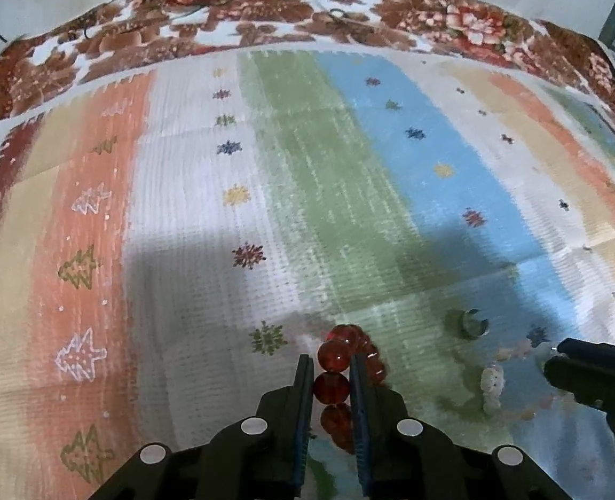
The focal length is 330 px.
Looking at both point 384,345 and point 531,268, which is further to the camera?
point 531,268

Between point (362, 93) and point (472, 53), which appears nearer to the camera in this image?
point (362, 93)

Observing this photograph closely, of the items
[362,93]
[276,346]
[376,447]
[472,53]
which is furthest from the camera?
[472,53]

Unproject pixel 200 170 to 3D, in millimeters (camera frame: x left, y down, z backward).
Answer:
(92, -70, -268)

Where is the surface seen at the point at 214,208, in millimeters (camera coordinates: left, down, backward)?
(71, -33, -245)

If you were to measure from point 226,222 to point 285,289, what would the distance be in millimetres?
71

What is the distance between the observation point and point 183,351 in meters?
0.18

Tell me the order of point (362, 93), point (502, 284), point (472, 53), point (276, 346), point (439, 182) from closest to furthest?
point (276, 346), point (502, 284), point (439, 182), point (362, 93), point (472, 53)

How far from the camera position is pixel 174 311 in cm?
19.6

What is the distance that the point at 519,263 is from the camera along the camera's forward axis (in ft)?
0.77

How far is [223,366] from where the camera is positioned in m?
0.18

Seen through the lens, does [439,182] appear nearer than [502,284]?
No

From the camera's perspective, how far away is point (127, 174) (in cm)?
26.3

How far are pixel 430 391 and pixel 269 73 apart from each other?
15.47 inches

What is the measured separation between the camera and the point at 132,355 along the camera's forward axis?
17.6 cm

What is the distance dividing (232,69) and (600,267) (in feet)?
1.64

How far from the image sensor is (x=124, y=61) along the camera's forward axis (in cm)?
41.7

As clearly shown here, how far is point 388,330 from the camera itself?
19.7cm

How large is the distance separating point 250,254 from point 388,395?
0.15 meters

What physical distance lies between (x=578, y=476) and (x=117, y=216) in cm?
41.1

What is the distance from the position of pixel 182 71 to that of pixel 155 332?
36.6cm

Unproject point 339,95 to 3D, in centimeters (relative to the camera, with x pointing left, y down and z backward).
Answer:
(-3.5, -18.3, -35.6)

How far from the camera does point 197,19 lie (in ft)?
1.64
